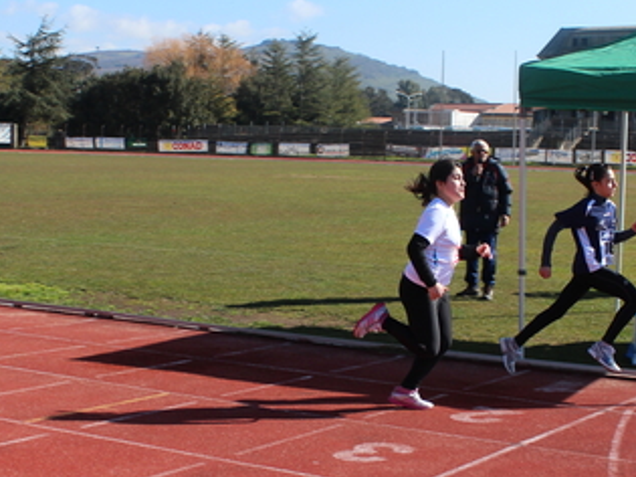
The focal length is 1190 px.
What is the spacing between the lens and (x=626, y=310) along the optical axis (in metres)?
9.87

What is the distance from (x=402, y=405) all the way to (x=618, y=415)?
5.27ft

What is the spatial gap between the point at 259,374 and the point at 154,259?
27.9 ft

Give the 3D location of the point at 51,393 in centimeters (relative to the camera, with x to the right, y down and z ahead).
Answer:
(-207, 120, 920)

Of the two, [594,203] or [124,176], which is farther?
[124,176]

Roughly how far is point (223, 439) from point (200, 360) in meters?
2.81

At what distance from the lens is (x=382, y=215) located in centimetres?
2880

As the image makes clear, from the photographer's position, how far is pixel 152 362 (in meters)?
10.5

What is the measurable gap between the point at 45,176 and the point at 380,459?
37.8 metres

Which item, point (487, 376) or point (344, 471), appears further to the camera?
point (487, 376)

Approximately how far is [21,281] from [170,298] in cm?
253

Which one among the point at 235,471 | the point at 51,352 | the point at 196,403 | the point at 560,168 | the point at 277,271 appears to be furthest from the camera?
the point at 560,168

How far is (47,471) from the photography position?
7.05 metres

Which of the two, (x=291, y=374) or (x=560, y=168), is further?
(x=560, y=168)

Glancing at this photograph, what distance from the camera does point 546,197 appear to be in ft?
127

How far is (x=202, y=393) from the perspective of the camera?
932 centimetres

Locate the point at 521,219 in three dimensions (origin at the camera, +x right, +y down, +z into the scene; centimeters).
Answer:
(191, -18, 1116)

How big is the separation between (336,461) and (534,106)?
4.84 meters

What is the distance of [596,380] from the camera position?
10120mm

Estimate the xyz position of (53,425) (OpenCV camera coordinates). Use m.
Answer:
(-1.82, 1.29, 8.17)

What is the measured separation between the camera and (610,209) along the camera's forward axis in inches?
395

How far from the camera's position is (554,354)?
37.1 ft

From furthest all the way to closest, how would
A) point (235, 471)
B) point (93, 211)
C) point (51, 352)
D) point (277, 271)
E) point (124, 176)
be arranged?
point (124, 176), point (93, 211), point (277, 271), point (51, 352), point (235, 471)
